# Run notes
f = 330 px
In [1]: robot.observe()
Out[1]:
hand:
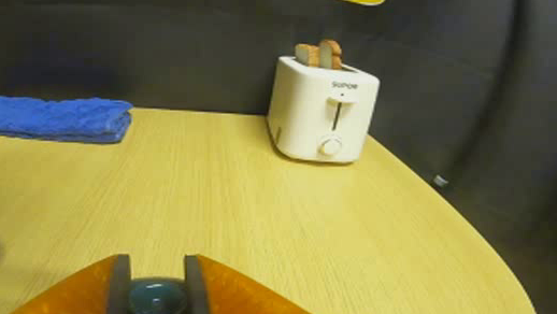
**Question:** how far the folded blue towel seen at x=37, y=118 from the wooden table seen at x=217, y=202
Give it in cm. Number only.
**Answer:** 34.3

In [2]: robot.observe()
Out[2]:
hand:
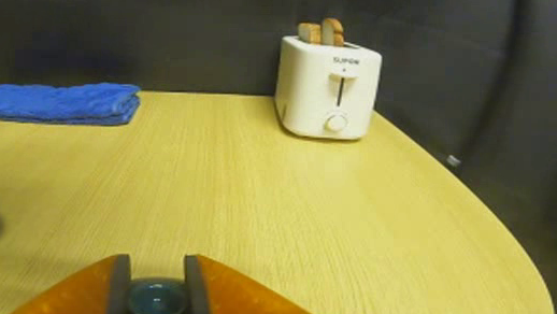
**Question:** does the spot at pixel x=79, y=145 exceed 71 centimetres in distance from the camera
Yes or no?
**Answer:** no

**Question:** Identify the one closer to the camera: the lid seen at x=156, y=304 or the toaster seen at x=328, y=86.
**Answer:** lid

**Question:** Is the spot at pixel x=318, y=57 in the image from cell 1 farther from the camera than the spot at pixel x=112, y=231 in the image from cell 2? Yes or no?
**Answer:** yes

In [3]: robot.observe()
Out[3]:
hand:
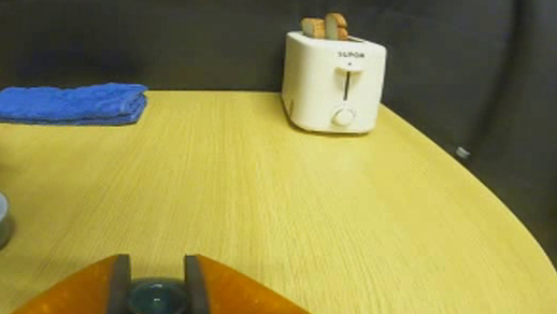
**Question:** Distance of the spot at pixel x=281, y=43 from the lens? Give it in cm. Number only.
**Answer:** 56.9

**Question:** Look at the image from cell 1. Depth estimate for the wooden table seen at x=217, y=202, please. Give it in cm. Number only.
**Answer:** 34.3

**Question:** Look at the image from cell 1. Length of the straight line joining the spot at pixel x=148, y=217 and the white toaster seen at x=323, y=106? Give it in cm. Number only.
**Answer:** 27.5

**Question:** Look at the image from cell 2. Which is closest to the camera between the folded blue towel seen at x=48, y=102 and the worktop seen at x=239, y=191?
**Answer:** worktop

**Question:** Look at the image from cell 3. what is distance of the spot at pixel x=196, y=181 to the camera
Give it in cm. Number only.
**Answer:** 32.5

